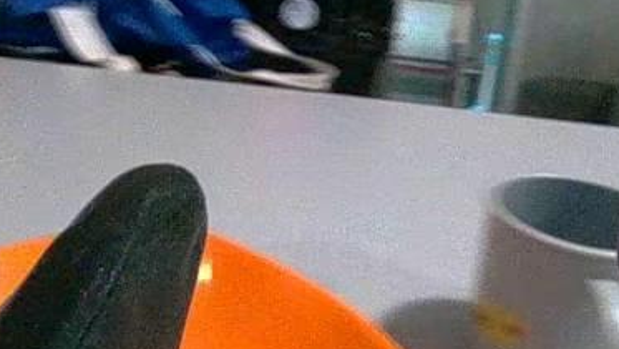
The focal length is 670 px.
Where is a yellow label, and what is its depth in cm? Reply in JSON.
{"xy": [495, 321], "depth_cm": 28.8}
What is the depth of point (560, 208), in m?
0.327
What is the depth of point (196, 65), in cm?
83.8
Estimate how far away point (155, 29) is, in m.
0.845
